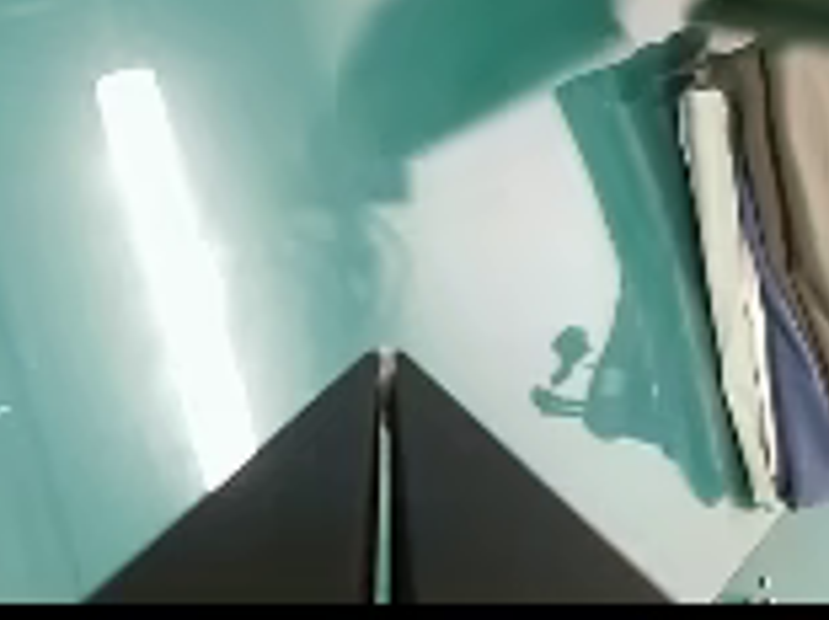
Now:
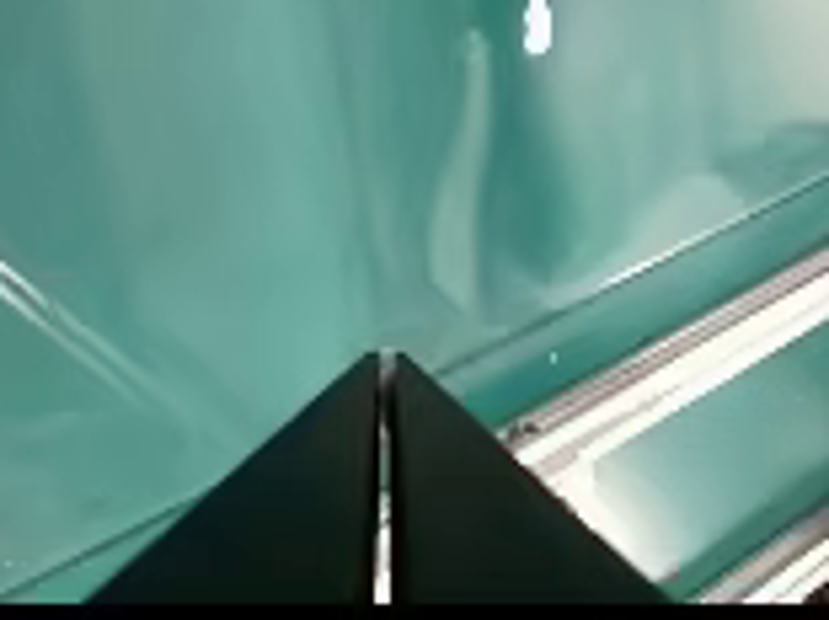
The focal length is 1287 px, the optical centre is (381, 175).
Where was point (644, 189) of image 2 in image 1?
out of view
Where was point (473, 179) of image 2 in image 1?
out of view
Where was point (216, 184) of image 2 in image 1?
out of view
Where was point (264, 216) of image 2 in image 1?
out of view
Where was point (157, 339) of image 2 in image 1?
out of view
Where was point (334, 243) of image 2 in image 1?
out of view
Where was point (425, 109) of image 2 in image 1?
out of view
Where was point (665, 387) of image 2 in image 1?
out of view
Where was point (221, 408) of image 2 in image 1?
out of view
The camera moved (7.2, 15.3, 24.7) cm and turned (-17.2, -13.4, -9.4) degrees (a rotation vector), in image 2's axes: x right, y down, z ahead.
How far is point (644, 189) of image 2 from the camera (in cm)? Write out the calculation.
In image 1: out of view, so can't triangulate
Estimated depth ≈ 47.8 cm
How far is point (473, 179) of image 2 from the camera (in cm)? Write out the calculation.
In image 1: out of view, so can't triangulate
Estimated depth ≈ 42.7 cm
